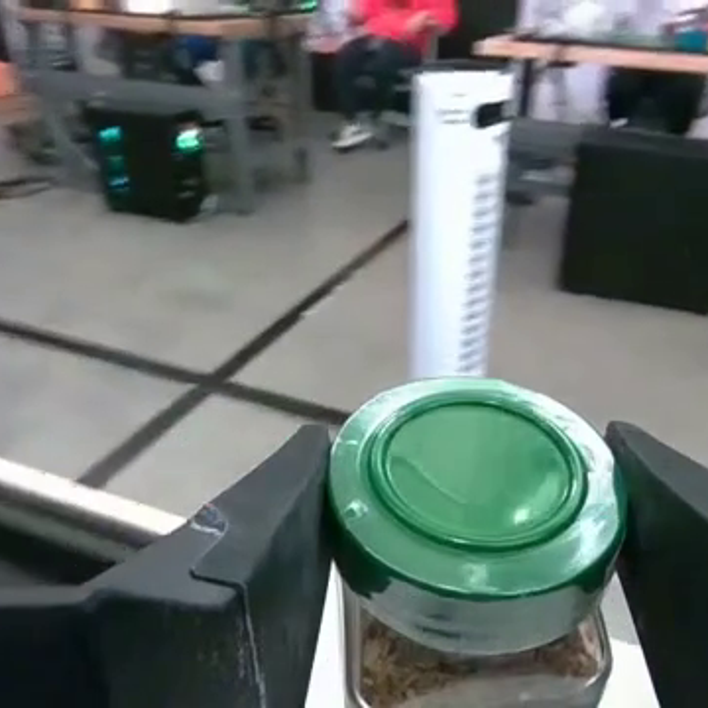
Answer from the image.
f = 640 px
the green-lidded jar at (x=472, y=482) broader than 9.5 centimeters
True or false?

false

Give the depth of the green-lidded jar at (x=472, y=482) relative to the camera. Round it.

Around 9 centimeters.

